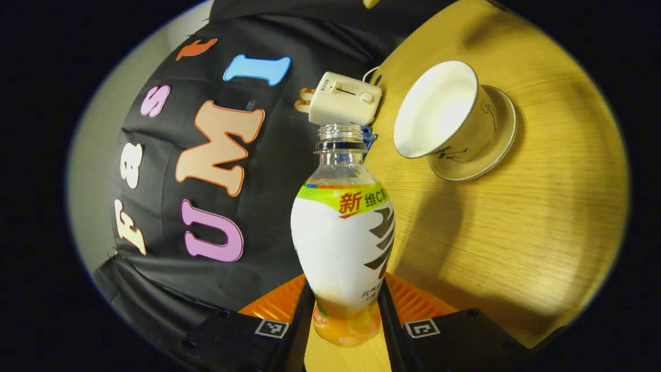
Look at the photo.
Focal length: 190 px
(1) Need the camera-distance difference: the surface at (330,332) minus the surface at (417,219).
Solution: -4.9 centimetres.
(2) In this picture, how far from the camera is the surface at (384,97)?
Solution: 40.5 centimetres.
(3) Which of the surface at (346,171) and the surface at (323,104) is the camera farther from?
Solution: The surface at (323,104).
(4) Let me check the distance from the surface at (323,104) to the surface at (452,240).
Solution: 39.3 centimetres.
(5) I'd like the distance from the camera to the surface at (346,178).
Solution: 9.1 centimetres.
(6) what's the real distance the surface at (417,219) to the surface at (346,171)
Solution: 9.9 centimetres.
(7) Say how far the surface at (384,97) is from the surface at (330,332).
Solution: 50.0 centimetres.
